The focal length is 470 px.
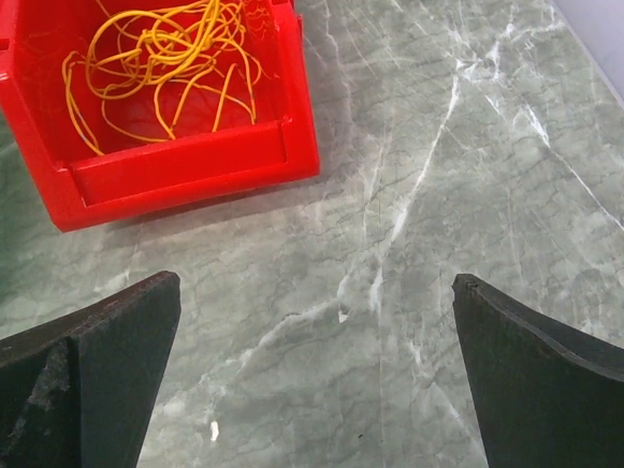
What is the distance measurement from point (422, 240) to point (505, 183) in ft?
0.20

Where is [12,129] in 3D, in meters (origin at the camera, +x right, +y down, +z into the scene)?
(-0.118, -0.041, 0.187)

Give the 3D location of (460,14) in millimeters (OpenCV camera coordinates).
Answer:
(102, -151, 312)

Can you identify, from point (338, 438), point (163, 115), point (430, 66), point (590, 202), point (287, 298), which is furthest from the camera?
point (430, 66)

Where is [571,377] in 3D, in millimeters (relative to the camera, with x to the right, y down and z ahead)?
(43, 23, 74)

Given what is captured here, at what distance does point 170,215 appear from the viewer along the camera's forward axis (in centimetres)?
24.1

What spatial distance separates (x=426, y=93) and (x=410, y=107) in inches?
0.62

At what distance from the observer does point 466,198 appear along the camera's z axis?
244 mm

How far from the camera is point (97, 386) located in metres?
0.10

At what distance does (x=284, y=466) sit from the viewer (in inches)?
7.33

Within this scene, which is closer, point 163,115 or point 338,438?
point 338,438

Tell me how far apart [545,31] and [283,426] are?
0.30 meters

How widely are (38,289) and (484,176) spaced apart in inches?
9.11

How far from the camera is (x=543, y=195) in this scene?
0.24 metres

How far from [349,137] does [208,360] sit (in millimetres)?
140

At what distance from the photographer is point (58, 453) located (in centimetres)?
8.8

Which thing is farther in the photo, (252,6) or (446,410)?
(252,6)

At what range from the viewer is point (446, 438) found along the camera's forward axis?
0.19 metres

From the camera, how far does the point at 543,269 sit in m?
0.22

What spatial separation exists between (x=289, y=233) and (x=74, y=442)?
0.500 feet

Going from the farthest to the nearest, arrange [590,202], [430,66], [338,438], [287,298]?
[430,66], [590,202], [287,298], [338,438]

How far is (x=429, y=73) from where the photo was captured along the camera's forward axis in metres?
0.29

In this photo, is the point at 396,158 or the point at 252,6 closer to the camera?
the point at 252,6
